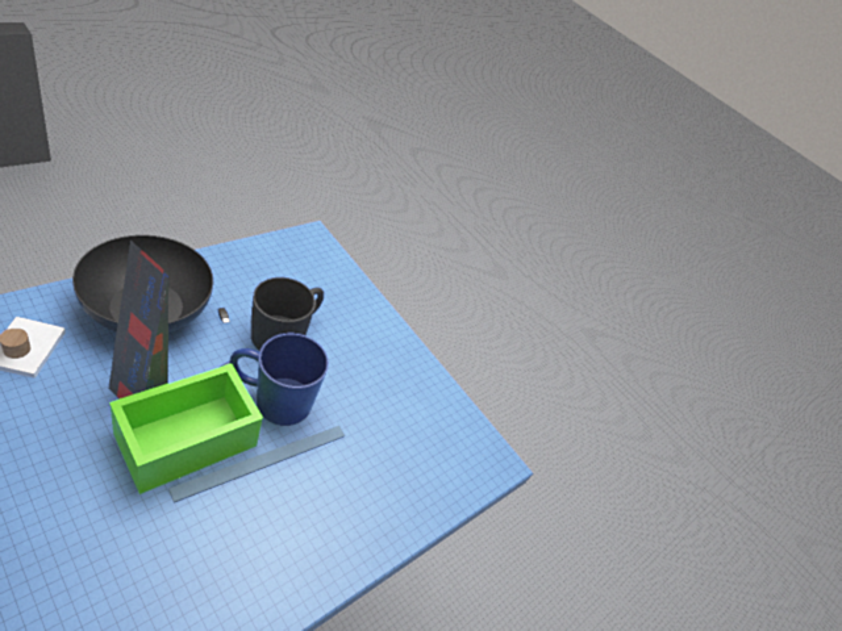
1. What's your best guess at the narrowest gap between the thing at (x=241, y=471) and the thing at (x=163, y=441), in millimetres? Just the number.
8
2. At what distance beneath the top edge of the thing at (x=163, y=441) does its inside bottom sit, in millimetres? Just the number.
50
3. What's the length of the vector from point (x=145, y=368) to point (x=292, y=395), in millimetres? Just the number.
151
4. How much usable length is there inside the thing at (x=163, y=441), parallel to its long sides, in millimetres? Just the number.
110
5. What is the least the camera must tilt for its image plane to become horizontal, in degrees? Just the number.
47
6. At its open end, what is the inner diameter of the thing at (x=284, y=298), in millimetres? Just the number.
72
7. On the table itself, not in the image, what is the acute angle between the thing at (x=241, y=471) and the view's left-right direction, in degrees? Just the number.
33
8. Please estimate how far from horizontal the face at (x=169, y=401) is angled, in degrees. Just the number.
90
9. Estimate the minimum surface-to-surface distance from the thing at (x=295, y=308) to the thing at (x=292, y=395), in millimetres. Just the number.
27
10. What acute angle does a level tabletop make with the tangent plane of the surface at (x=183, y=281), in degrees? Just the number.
40
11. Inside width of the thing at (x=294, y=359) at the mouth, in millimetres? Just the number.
73
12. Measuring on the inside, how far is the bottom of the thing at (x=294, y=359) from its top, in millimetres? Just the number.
78
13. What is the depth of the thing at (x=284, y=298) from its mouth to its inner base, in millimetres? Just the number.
68
